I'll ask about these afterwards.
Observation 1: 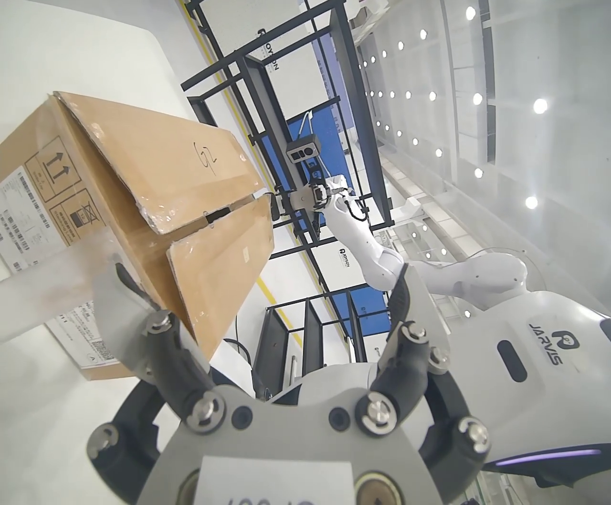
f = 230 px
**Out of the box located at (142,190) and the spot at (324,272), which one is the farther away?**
the spot at (324,272)

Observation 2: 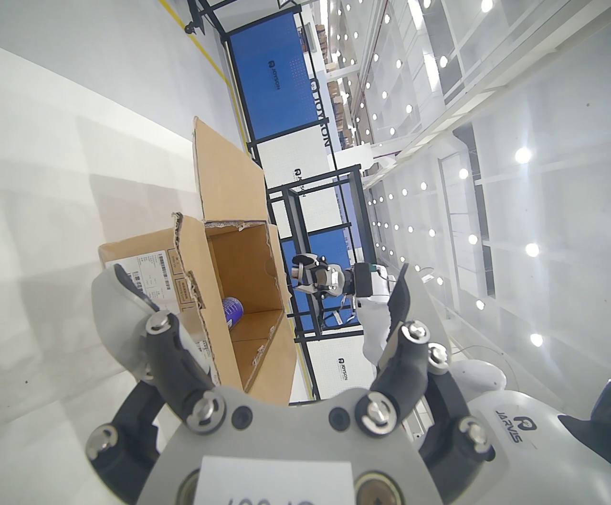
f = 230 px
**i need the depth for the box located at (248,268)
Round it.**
2 feet

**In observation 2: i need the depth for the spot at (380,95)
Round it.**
18 feet

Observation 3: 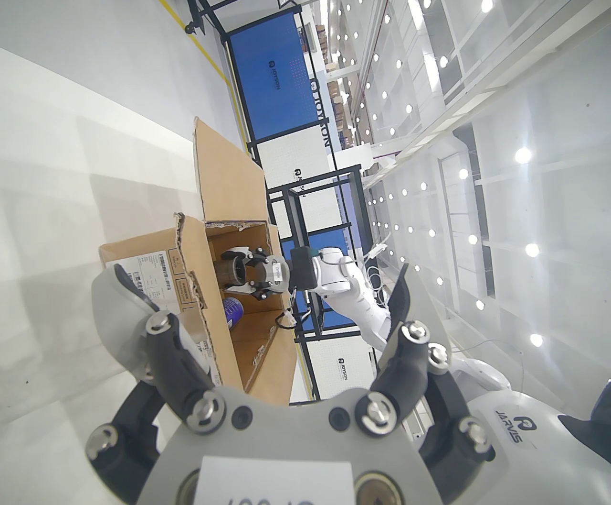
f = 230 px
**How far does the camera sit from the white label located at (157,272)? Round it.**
1 foot

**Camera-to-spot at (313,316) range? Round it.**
4 feet

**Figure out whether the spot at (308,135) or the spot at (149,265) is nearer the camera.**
the spot at (149,265)

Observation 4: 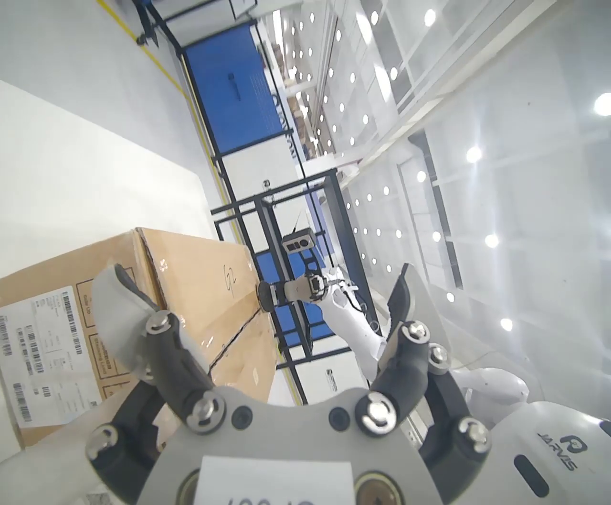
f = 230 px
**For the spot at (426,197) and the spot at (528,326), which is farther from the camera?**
the spot at (426,197)

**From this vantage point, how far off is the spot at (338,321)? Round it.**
2 feet

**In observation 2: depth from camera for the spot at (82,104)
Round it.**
1 foot

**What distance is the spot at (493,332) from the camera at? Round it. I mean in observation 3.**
14 feet

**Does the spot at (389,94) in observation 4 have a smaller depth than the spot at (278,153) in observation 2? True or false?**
false

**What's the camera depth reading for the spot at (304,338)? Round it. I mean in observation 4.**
3 feet

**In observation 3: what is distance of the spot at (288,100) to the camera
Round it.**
10 feet

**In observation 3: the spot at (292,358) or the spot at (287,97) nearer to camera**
the spot at (292,358)

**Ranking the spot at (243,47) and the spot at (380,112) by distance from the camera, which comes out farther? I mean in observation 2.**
the spot at (380,112)

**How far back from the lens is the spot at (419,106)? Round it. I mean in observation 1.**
16 feet

